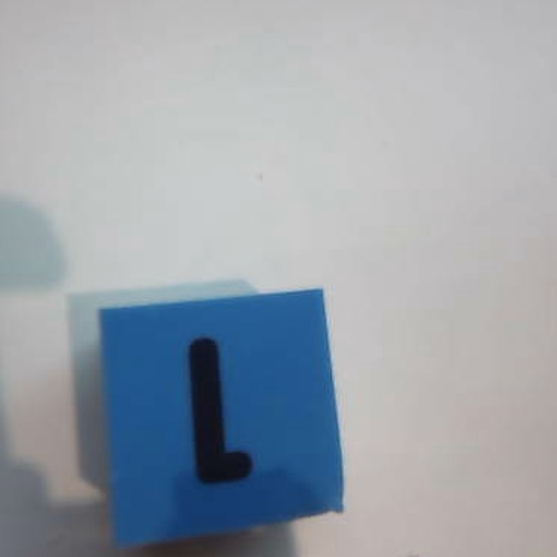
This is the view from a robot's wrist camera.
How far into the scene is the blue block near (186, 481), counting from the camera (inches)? 5.7 inches
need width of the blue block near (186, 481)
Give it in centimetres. 4.9 centimetres
